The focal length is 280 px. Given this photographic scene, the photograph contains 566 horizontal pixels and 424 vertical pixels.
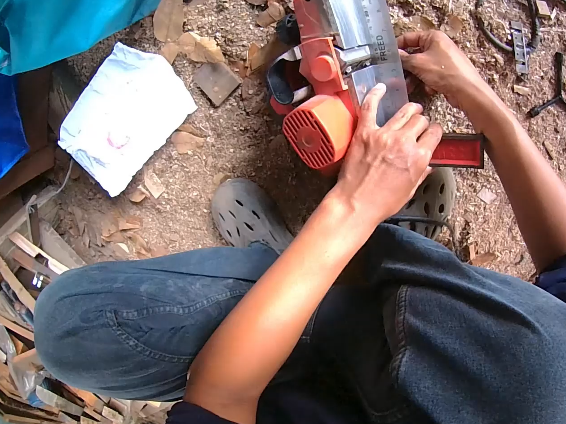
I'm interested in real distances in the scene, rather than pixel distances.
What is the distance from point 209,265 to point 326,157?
20.8cm

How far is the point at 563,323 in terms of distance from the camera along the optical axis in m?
0.075

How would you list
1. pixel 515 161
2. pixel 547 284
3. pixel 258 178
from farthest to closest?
pixel 258 178, pixel 515 161, pixel 547 284

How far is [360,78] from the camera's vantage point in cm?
26.7

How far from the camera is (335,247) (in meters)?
0.258

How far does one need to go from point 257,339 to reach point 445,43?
1.239 ft

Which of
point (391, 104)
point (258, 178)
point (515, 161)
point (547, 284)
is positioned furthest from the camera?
point (258, 178)

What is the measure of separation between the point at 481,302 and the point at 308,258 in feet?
0.526

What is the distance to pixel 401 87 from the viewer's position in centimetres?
28.0

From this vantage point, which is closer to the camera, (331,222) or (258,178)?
(331,222)

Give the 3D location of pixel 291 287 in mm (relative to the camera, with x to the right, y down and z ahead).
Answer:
(7, 71, 252)

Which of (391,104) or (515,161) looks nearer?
(515,161)

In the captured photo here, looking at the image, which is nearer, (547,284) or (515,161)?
(547,284)

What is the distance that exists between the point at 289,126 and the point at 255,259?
0.685 feet

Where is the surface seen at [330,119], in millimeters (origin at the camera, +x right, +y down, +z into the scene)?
(46, -94, 268)

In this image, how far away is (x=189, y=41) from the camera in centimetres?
34.0

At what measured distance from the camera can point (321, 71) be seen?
0.257 metres

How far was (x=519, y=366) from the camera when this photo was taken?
73mm

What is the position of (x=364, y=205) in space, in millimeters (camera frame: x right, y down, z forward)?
(79, -7, 262)

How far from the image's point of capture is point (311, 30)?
247mm

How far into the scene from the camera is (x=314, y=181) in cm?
44.5

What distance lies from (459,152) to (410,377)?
0.877ft

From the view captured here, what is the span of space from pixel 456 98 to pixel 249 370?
14.35 inches
